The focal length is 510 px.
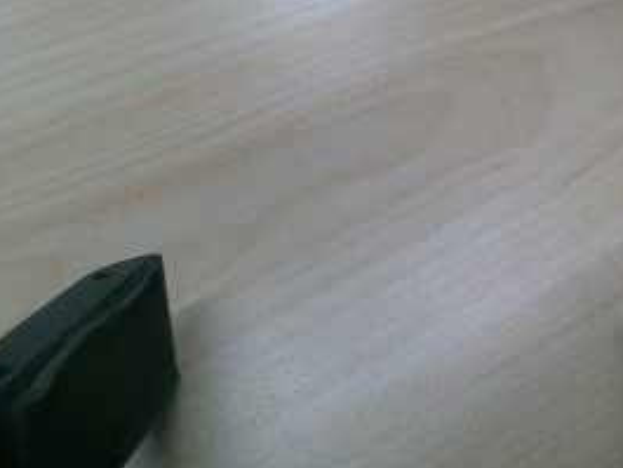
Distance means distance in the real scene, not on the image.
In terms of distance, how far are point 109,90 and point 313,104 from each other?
2.12 inches

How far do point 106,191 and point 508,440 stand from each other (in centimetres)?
10.2

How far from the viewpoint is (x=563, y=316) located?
3.91 inches

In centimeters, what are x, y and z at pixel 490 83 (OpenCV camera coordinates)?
(4.7, -3.9, 12.9)

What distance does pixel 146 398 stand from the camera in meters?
0.08

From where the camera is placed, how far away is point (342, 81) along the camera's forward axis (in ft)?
0.44

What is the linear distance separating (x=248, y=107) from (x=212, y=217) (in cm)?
3.2

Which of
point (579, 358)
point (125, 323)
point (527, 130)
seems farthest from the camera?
point (527, 130)

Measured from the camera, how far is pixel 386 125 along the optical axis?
0.13 meters

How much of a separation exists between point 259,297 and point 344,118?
1.98 inches

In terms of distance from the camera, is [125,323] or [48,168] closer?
[125,323]

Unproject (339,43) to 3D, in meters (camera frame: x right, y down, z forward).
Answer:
(0.008, -0.052, 0.140)

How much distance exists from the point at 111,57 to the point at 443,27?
91mm

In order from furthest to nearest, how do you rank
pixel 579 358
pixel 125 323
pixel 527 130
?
pixel 527 130 → pixel 579 358 → pixel 125 323

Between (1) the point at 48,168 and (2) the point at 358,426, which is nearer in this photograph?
(2) the point at 358,426

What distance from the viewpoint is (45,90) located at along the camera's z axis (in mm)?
140

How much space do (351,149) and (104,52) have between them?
0.07 metres

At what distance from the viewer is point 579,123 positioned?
121mm

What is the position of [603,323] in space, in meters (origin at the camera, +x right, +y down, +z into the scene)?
(0.059, 0.018, 0.098)

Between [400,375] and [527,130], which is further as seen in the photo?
[527,130]

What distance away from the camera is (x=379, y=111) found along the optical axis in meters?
0.13

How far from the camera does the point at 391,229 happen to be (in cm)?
11.2

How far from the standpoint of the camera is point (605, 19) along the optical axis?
0.450 feet
